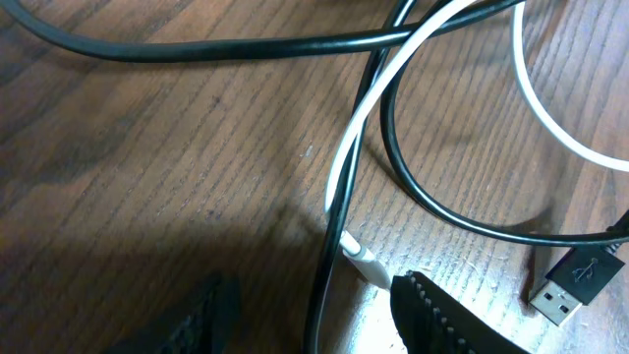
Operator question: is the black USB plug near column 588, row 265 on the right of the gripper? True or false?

True.

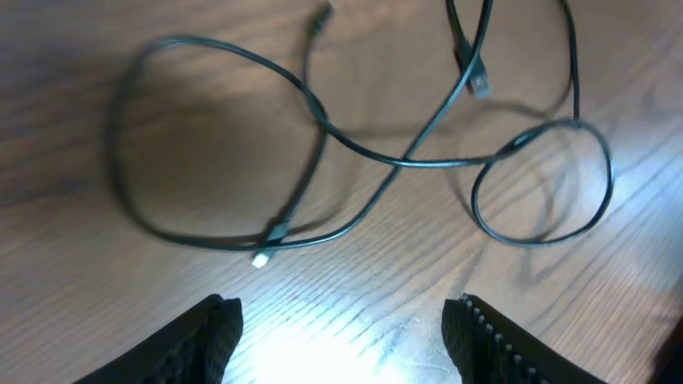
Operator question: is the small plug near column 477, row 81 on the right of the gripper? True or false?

True.

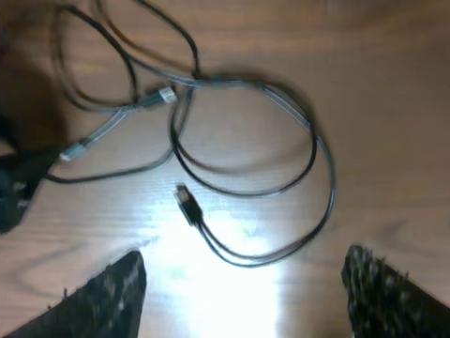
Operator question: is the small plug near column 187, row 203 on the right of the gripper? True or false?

False.

